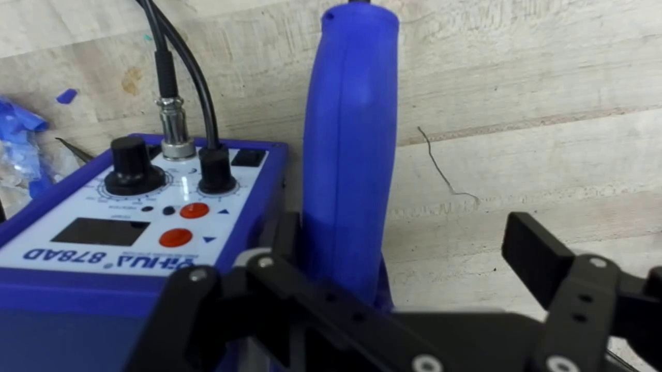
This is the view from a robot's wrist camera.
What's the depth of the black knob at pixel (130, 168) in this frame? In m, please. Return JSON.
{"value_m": 0.173}
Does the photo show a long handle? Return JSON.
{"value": true}
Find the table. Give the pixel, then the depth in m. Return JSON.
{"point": [548, 165], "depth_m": 0.241}
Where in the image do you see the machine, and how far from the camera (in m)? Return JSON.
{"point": [134, 290], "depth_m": 0.121}
